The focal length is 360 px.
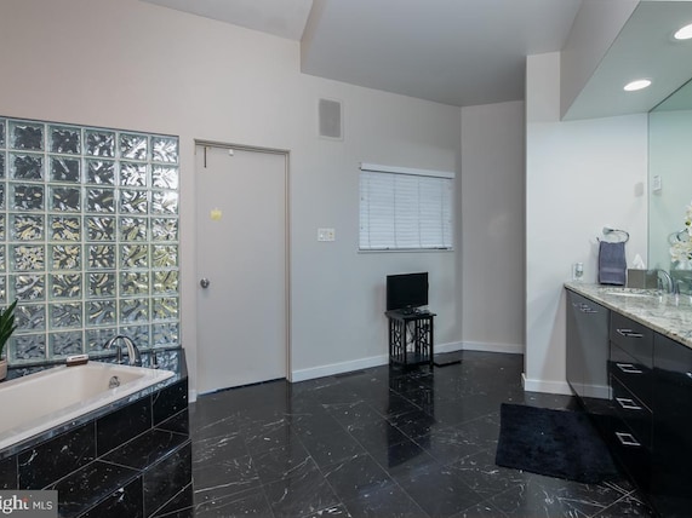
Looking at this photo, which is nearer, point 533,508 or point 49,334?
point 533,508

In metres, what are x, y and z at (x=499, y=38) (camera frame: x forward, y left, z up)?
(2.66, -1.16, 1.67)

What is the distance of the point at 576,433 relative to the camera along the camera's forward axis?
2216 millimetres

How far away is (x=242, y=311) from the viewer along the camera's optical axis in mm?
3170

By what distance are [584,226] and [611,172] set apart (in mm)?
455

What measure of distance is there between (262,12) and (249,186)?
134 centimetres

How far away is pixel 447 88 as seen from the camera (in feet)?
11.8

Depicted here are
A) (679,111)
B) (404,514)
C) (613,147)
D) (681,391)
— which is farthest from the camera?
(613,147)

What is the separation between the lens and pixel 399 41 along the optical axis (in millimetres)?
2764

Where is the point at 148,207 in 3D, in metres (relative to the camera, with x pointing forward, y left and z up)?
(2.76, 1.48, 0.39)

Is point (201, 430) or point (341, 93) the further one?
point (341, 93)

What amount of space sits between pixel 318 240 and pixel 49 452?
7.61 feet

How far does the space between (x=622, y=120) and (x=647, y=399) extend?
7.36 ft

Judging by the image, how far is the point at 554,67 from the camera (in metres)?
2.85

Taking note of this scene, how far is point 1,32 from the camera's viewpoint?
92.7 inches

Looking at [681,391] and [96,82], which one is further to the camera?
[96,82]

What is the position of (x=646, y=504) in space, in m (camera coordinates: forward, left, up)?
(1.59, -1.38, -1.12)

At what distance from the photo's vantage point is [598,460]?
76.1 inches

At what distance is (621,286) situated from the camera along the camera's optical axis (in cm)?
260

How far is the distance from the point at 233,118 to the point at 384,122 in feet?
4.92

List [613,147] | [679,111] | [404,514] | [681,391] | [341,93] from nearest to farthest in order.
[681,391]
[404,514]
[679,111]
[613,147]
[341,93]

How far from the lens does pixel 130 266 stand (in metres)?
2.72

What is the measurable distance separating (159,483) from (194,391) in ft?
4.45
